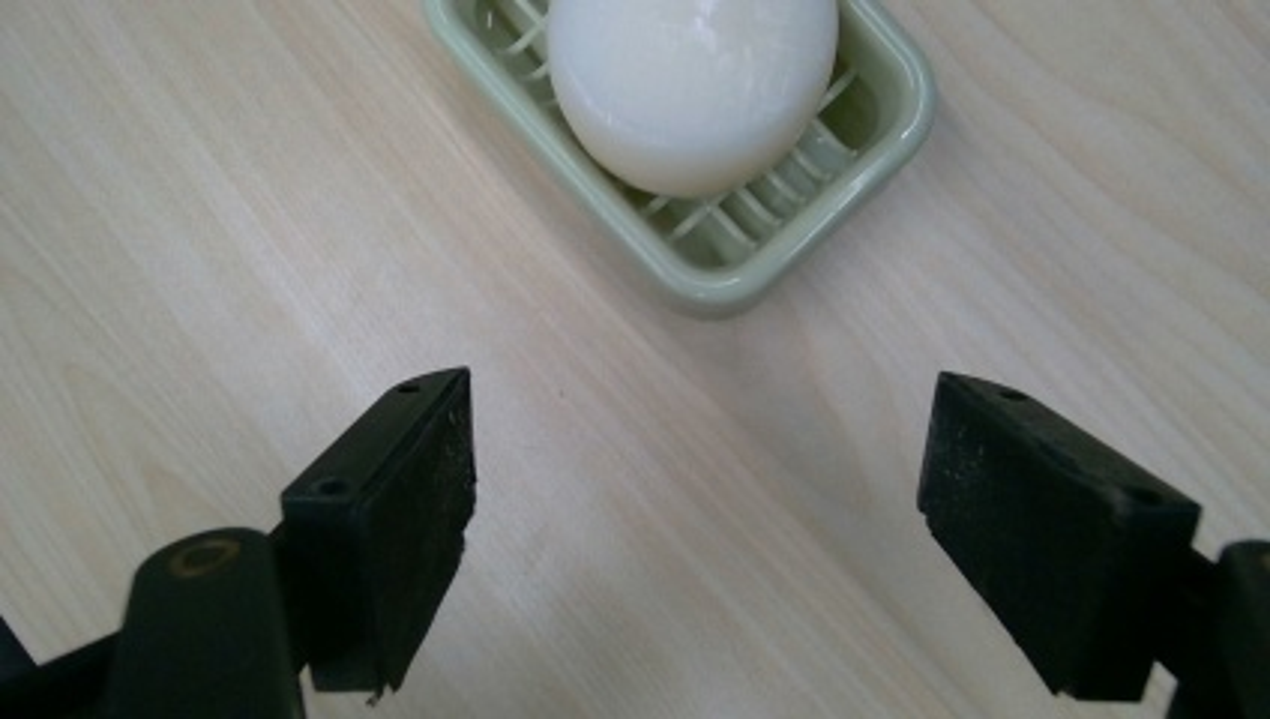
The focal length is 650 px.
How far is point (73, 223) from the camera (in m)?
0.207
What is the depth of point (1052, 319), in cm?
18.2
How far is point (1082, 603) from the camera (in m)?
0.067
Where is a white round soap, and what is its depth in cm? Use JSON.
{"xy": [690, 79], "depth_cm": 13.9}
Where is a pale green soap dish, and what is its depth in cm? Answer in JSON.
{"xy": [717, 247], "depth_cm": 17.9}
